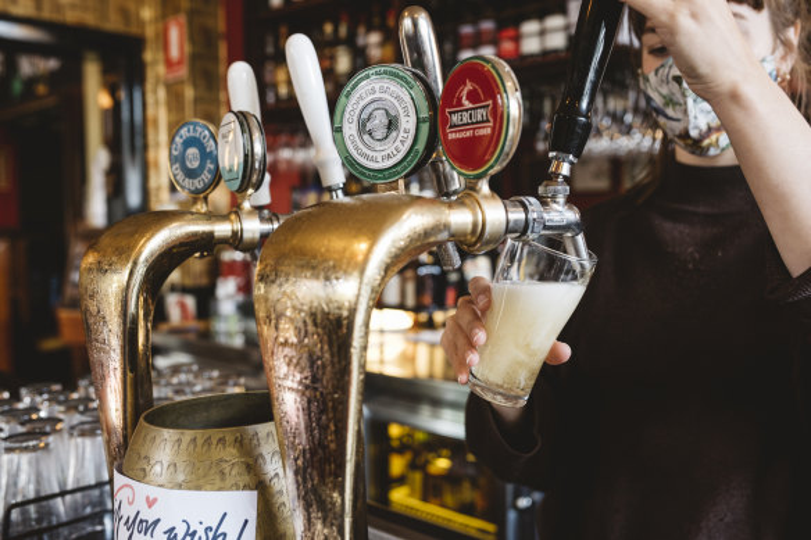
Quick one: depth of the round tap badge at pixel <479, 115>? Reply in plain English. -> Depth: 30.6 inches.
Camera distance of the brass beer tap tower at pixel <165, 249>? Reply in plain English. -> 37.2 inches.
Determine the distance from the face mask at pixel <688, 108> to the surface at <808, 254>. Reply in plain English. -> Estimated: 16.7 inches.
Quick one: depth of the blue tap badge at pixel <195, 158>? Reply in plain English. -> Somewhere near 41.2 inches.
What's the depth of the surface at <808, 254> in this frame? Reply in plain English. -> Looks like 38.2 inches.
hey which is further back, the green tap badge at pixel <385, 122> or the face mask at pixel <688, 108>
Reply in plain English. -> That's the face mask.
